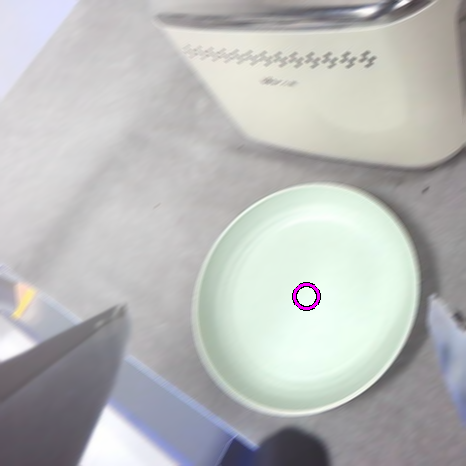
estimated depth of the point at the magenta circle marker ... 15.2 inches
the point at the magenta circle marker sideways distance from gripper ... 0.8 inches to the right
